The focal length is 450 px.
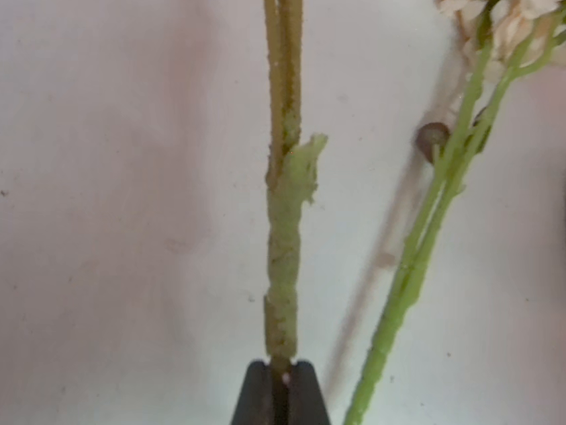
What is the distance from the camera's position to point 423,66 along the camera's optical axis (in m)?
0.20

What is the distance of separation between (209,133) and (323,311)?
7.1 centimetres

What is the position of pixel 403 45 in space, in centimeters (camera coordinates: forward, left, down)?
(19.5, -5.4, -7.1)

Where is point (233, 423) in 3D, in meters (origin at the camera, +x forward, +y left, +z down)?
(0.082, 0.008, 0.032)

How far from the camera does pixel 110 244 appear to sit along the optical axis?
0.12 meters

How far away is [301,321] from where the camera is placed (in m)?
0.16

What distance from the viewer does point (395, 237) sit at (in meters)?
0.19

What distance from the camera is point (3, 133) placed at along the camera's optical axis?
10.6 centimetres

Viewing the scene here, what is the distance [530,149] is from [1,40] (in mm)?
261

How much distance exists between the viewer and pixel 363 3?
0.593 ft

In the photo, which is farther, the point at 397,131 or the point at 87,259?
the point at 397,131

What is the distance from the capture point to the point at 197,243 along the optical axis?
13.6cm

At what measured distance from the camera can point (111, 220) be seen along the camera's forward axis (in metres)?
0.12

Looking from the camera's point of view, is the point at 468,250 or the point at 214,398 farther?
the point at 468,250

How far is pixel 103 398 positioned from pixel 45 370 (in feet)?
0.05

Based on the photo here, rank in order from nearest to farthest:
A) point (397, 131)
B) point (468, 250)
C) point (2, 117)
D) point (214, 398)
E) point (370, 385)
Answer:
point (2, 117) < point (214, 398) < point (370, 385) < point (397, 131) < point (468, 250)

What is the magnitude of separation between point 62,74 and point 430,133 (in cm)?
14.6
